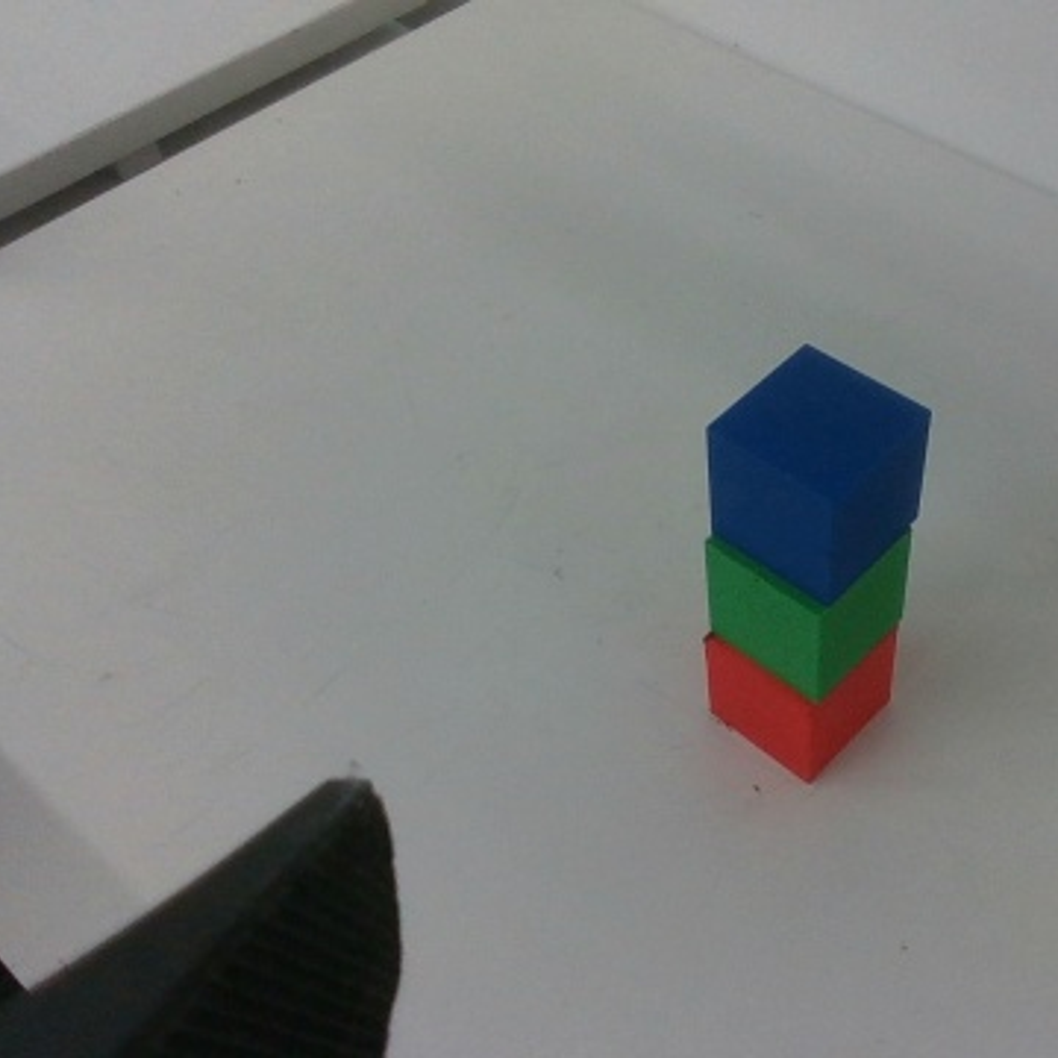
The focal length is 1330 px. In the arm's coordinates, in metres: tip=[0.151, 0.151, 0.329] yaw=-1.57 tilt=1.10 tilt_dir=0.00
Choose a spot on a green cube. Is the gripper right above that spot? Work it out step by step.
Green cube: pixel (803, 636)
Spot straight below the gripper: below the image
Offset right in the image: about 0.016 m
Offset up in the image: about 0.208 m
Image right, in the arm's axes = (cos(yaw), sin(yaw)) = (cos(-1.57), sin(-1.57)) = (0.001, -1.000)
Image up, in the arm's axes = (-sin(yaw), cos(yaw)) = (1.000, 0.001)
Move = offset right * image right + offset up * image up = 0.016 * (0.001, -1.000) + 0.208 * (1.000, 0.001) = (0.208, -0.016) m
Target = tip + move = (0.151, 0.151) + (0.208, -0.016) = (0.359, 0.135) m
Length of the move = sqrt(0.208^2 + (-0.016)^2) = 0.209 m
Lined up (within 0.02 m)? 0.209 >= 0.02, so no
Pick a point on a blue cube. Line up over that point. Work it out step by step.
Blue cube: pixel (818, 442)
Spot straight below the gripper: below the image
Offset right in the image: about 0.018 m
Offset up in the image: about 0.223 m
Image right, in the arm's axes = (cos(yaw), sin(yaw)) = (cos(-1.57), sin(-1.57)) = (0.001, -1.000)
Image up, in the arm's axes = (-sin(yaw), cos(yaw)) = (1.000, 0.001)
Move = offset right * image right + offset up * image up = 0.018 * (0.001, -1.000) + 0.223 * (1.000, 0.001) = (0.223, -0.018) m
Target = tip + move = (0.151, 0.151) + (0.223, -0.018) = (0.374, 0.133) m
Length of the move = sqrt(0.223^2 + (-0.018)^2) = 0.224 m
Lined up to begin with (within 0.02 m)? 0.224 >= 0.02, so no
